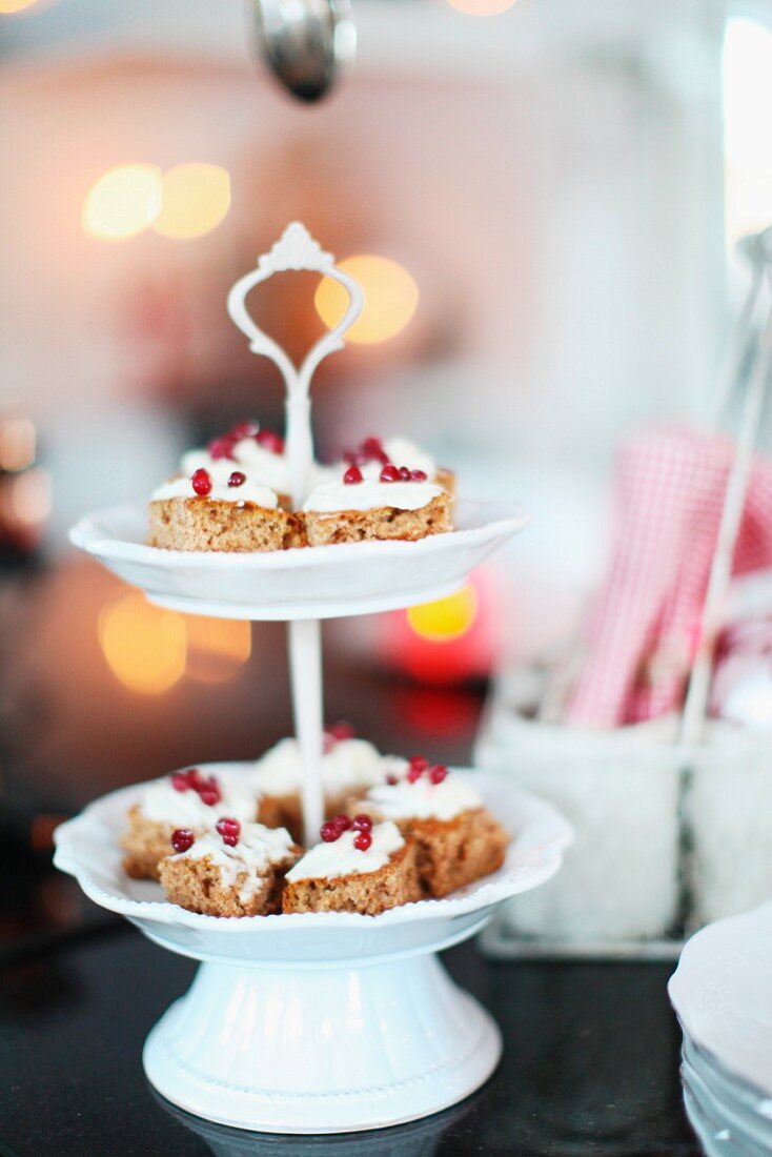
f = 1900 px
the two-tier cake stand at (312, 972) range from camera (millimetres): 773
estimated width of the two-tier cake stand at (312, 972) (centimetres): 20.7
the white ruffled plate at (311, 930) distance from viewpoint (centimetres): 72.7
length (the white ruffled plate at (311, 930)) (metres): 0.188
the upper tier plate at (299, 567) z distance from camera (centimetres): 71.4
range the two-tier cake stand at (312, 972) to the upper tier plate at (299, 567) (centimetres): 17.4
